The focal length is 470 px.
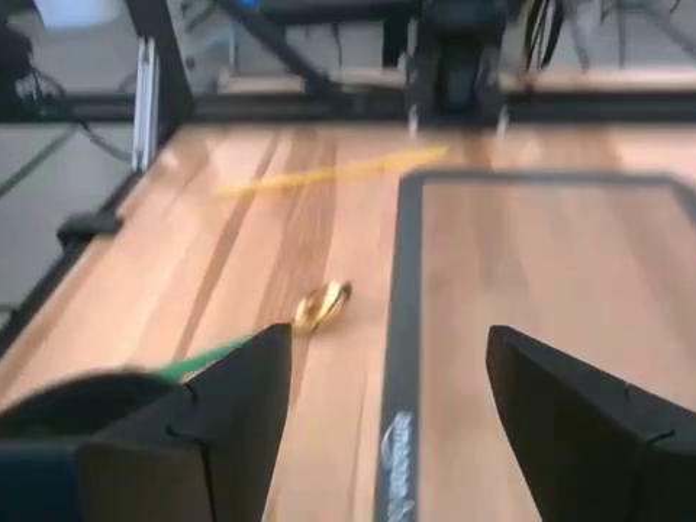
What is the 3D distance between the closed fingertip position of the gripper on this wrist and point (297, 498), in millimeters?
195

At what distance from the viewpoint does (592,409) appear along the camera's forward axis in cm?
6.8

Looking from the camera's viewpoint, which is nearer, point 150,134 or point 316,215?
point 316,215

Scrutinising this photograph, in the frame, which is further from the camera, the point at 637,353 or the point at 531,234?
the point at 531,234

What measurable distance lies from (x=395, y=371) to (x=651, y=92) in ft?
1.719

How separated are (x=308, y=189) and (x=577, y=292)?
27.2 cm

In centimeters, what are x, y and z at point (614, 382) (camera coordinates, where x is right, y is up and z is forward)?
(4.3, -2.0, 7.6)

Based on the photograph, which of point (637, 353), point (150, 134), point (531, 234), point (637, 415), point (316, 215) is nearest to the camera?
point (637, 415)

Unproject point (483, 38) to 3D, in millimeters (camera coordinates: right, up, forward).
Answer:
(151, 247, 524)

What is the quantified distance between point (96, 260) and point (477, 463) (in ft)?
1.178

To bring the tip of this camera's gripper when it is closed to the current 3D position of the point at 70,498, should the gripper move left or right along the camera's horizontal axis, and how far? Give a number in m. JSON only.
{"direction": "left", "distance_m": 0.032}

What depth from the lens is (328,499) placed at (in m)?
0.261

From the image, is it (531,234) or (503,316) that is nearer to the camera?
(503,316)

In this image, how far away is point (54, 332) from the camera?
363 mm

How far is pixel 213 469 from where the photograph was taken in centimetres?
6.1

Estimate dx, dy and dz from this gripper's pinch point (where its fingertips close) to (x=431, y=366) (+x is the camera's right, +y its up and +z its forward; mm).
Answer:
(47, -53, 214)

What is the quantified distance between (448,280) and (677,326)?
0.542 feet

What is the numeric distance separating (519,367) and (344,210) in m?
0.379

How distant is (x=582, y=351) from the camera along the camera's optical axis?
0.324m

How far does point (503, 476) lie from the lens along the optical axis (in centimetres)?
26.5

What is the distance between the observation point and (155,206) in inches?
19.03

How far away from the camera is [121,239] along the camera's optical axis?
44.5cm

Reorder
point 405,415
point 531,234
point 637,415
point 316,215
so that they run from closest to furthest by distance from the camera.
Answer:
1. point 637,415
2. point 405,415
3. point 531,234
4. point 316,215

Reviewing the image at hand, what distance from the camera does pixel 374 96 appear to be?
0.605 metres

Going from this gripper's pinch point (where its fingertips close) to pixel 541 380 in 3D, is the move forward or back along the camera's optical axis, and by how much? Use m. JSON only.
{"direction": "back", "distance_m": 0.027}

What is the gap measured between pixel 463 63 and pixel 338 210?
24.3 centimetres

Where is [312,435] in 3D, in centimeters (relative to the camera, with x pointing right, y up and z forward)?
(-2.2, -10.8, 28.9)
